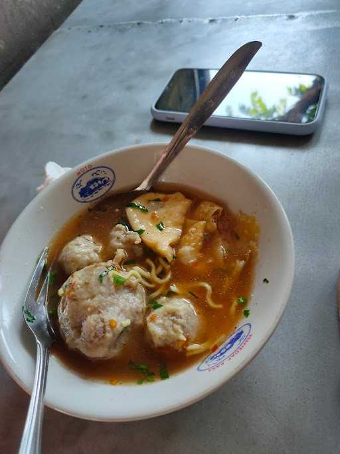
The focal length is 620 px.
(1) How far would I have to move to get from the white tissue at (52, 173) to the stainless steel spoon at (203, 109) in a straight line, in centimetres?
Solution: 15.2cm
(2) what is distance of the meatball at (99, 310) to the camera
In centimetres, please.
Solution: 39.7cm
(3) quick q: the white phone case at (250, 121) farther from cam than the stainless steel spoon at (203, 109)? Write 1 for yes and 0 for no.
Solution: 1
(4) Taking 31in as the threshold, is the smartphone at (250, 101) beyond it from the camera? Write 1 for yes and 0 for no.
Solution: 0
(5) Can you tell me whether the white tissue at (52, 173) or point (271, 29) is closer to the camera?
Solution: the white tissue at (52, 173)
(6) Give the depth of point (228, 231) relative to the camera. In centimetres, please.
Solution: 44.8cm
